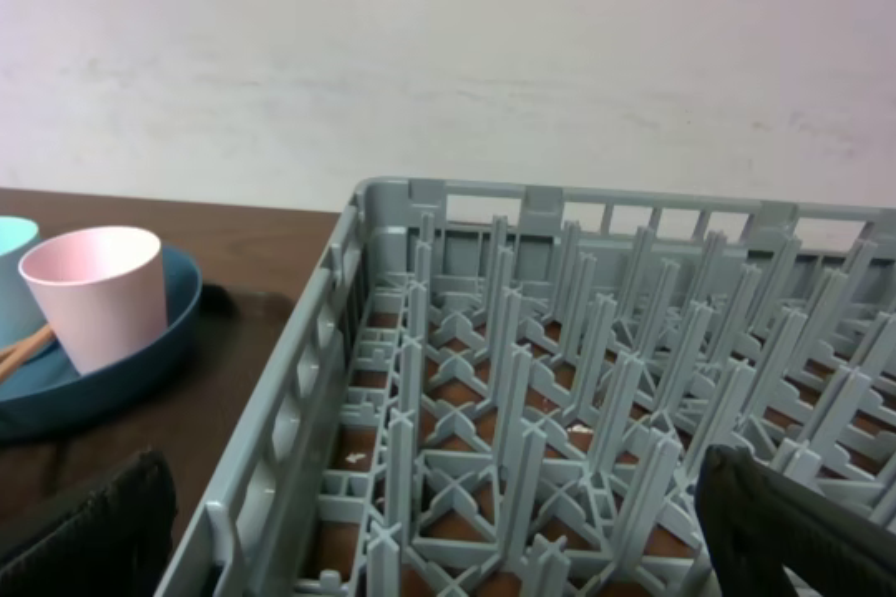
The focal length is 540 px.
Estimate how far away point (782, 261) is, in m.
0.40
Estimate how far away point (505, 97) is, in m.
0.54
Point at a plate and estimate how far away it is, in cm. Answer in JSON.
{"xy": [50, 398], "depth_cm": 28.4}
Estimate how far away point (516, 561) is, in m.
0.25
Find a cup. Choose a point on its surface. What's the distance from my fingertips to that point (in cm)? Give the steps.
Where the fingertips would meet: pixel (421, 493), depth ≈ 9.5 cm
Cup: pixel (87, 304), depth ≈ 30.5 cm
Ahead = object depth − fingertip depth = 30.5 − 9.5 = 21.0 cm
Right of the fingertips ≈ -19.2 cm
Down from the fingertips ≈ -3.0 cm
Total distance = √(ahead² + right² + down²) = √(21.0² + (-19.2)² + (-3.0)²) = 28.6 cm
